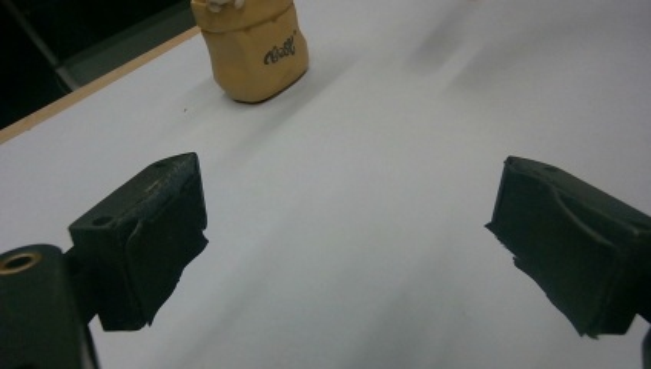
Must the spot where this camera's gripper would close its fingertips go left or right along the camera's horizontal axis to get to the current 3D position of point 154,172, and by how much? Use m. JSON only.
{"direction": "left", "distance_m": 0.054}

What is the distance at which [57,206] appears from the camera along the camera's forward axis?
0.766ft

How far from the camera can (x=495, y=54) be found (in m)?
0.263

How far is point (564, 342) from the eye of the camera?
0.391ft

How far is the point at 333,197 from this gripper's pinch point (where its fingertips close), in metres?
0.078

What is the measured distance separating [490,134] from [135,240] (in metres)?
0.199

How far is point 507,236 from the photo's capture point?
91mm

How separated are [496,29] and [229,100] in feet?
0.795

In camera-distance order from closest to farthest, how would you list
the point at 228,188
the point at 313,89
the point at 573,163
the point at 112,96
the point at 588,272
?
the point at 588,272 → the point at 573,163 → the point at 228,188 → the point at 313,89 → the point at 112,96

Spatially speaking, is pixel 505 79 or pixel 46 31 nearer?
pixel 505 79

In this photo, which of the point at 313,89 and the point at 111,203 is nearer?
the point at 111,203

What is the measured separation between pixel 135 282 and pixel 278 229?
0.374 ft

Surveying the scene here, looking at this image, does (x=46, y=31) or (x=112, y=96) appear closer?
(x=112, y=96)

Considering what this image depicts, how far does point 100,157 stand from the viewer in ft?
0.882

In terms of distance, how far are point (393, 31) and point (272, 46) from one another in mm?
137

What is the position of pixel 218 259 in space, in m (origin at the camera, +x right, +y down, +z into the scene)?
(-0.055, 0.040, 0.174)

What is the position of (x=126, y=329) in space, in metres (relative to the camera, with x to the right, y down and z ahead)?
(-0.042, 0.031, 0.069)

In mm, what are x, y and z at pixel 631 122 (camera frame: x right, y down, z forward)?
(176, -35, 188)

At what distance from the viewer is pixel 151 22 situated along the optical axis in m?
1.533

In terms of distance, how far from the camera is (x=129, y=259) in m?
0.066

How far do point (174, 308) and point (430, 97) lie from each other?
20.8 centimetres

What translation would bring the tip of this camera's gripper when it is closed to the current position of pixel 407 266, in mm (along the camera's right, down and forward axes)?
(27, 31, 39)

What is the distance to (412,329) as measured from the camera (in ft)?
0.433

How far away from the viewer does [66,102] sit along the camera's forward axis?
41.2cm

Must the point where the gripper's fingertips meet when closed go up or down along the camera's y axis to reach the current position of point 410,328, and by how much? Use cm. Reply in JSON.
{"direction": "down", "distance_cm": 5.1}

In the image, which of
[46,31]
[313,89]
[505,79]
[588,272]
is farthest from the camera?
[46,31]

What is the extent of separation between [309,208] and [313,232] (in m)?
0.018
